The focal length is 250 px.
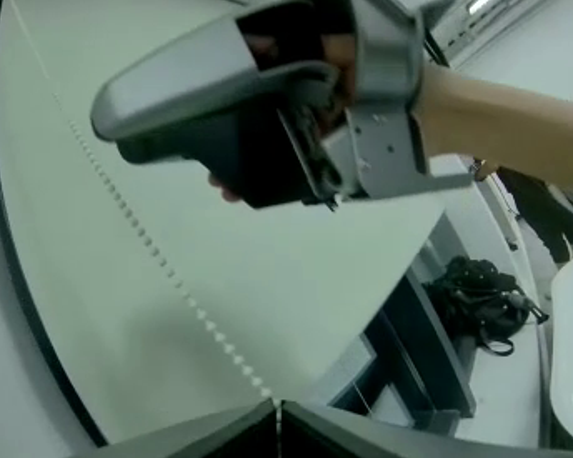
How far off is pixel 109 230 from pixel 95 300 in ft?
0.276

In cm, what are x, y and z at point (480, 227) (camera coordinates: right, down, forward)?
(95.6, -4.4, 108.7)

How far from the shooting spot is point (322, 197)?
0.526 feet

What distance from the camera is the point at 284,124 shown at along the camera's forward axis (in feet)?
0.495

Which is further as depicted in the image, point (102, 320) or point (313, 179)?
point (102, 320)

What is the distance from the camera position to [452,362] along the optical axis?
2.041ft

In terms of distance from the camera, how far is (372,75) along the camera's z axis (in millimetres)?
117

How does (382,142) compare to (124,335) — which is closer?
(382,142)

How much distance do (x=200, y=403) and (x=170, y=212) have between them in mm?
236

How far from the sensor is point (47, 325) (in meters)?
0.177

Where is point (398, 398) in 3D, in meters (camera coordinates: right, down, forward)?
(0.433, 0.614, 0.753)

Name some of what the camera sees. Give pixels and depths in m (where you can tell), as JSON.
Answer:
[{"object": "blind", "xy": [192, 237], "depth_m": 0.309}, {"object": "bead cord", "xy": [142, 240]}]

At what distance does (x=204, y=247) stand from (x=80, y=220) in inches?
6.05

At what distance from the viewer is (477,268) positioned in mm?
992

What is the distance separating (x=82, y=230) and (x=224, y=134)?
8.70 inches

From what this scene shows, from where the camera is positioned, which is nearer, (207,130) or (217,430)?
(217,430)

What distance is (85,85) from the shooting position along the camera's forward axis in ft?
1.092

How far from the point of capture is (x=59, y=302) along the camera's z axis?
0.636 ft
